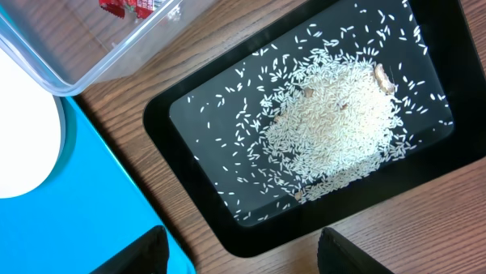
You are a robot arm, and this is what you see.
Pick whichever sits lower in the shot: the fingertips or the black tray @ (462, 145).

In the shot, the fingertips appear lower than the black tray @ (462, 145).

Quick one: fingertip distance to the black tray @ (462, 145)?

My estimate: 0.269 m.

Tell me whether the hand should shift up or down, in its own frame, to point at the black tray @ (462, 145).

It's down in the gripper's frame.

